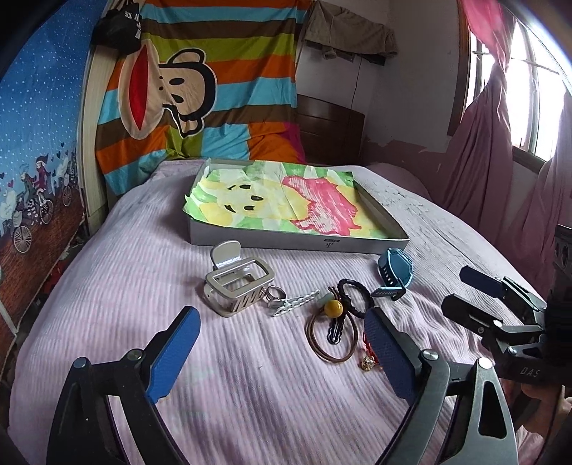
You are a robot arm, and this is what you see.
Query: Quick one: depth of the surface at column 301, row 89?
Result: 136.2 centimeters or so.
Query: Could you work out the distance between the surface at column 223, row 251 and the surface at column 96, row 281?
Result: roughly 12.4 centimeters
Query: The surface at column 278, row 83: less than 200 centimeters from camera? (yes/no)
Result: yes
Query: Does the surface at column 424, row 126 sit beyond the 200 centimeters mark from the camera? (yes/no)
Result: no
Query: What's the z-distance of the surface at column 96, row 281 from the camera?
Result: 13.9 centimeters, roughly.
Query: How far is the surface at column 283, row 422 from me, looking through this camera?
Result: Approximately 11.0 centimeters.
